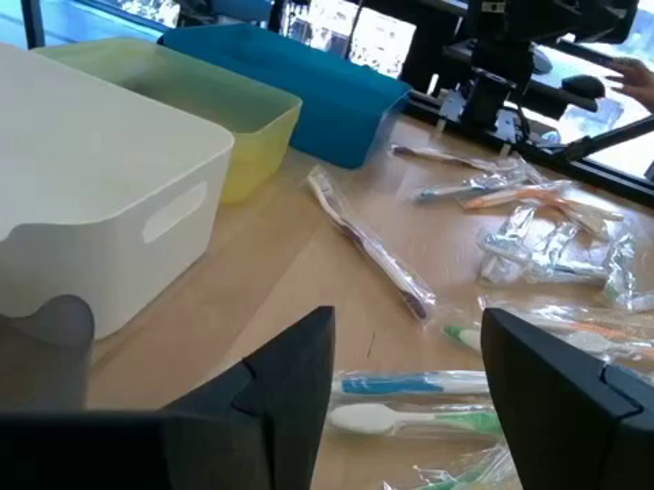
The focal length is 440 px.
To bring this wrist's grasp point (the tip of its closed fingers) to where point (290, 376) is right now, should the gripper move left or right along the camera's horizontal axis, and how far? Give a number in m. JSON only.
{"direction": "left", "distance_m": 0.025}

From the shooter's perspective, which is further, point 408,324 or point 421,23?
point 421,23

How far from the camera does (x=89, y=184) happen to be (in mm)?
341

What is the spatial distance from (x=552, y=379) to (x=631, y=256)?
1.616 feet

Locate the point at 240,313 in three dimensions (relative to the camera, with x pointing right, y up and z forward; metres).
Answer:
(-0.052, -0.042, 0.276)

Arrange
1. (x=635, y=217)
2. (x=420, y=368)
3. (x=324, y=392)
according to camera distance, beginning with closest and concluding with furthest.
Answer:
1. (x=324, y=392)
2. (x=420, y=368)
3. (x=635, y=217)

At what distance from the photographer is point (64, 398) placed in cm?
21.0

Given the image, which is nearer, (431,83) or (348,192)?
(348,192)

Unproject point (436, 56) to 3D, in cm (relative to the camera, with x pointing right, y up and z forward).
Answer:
(26.3, 45.1, 103.6)

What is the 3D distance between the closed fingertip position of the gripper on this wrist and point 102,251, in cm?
15.1

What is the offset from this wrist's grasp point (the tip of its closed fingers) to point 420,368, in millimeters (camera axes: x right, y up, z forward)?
(39, -57, 163)

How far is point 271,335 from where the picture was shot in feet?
0.877

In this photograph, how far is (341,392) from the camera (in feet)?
0.770

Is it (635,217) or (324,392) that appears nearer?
(324,392)

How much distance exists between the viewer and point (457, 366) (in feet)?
0.915

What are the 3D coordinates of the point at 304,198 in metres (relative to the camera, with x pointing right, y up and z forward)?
(-0.020, 0.043, 0.409)

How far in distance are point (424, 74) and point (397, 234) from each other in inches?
31.37

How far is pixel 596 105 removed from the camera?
911 mm

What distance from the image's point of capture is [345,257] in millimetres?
348

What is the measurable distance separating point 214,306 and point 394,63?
106.0 cm

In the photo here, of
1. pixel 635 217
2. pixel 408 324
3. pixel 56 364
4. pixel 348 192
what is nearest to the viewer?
pixel 56 364

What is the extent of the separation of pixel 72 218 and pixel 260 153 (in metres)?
0.141

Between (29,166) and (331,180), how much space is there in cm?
24.7

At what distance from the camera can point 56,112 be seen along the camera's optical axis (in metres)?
0.321

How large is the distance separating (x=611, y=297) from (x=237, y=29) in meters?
0.560

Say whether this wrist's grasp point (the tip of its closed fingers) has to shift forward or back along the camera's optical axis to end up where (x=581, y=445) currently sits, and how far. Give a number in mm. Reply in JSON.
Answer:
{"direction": "back", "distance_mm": 46}

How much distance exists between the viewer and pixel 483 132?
66.5 cm
